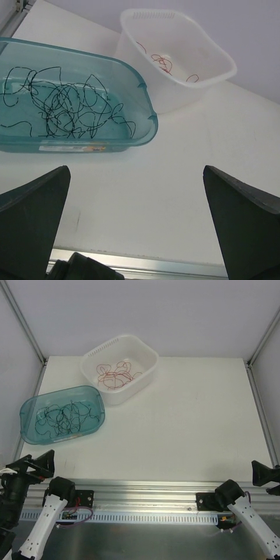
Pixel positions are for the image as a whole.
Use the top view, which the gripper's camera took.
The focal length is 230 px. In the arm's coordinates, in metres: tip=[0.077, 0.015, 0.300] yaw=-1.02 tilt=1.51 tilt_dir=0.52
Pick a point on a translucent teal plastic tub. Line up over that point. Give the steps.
Translucent teal plastic tub: at (150, 115)
Where the gripper would land: (58, 252)
Error right in the picture ≈ 0.142 m
Error up in the picture ≈ 0.278 m
Picture right, in the arm's axes = (cos(yaw), sin(yaw)) = (cos(-1.02), sin(-1.02)) = (0.523, -0.852)
Picture up, in the arm's axes = (-sin(yaw), cos(yaw)) = (0.852, 0.523)
Move = error right · picture right + error up · picture up = 0.142 · (0.523, -0.852) + 0.278 · (0.852, 0.523) = (0.311, 0.024) m
Target = tip + move = (0.077, 0.015) + (0.311, 0.024) = (0.388, 0.039) m
Length of the move = √(0.311² + 0.024²) = 0.312 m
Already lined up (within 0.02 m)? 0.312 ≥ 0.02, so no
